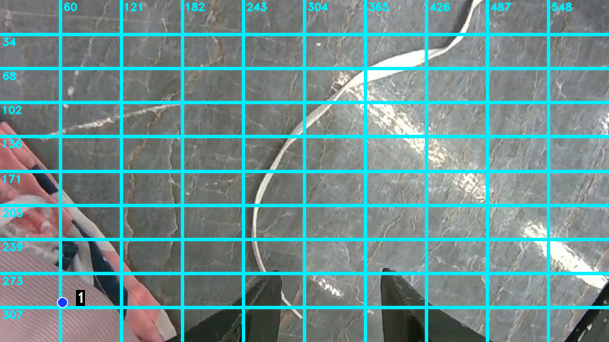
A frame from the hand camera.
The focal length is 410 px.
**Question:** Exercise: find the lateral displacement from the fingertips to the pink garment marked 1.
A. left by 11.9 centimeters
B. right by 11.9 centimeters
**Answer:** A

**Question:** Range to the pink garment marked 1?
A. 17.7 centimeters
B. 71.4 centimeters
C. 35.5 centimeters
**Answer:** A

